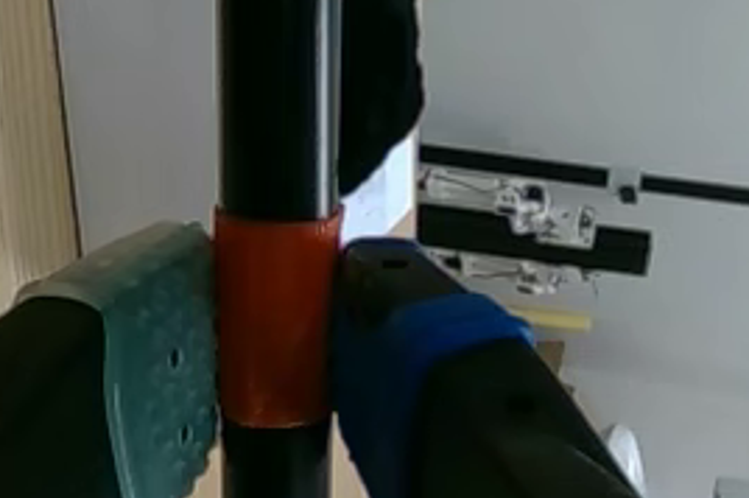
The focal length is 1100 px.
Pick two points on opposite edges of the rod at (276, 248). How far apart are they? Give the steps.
Physical span ~ 1.3 cm
Endpoints: (213, 248), (336, 248)
Span in the image = 336 - 213 = 123 px
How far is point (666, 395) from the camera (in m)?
2.66
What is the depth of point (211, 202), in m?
0.33
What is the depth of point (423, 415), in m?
0.10
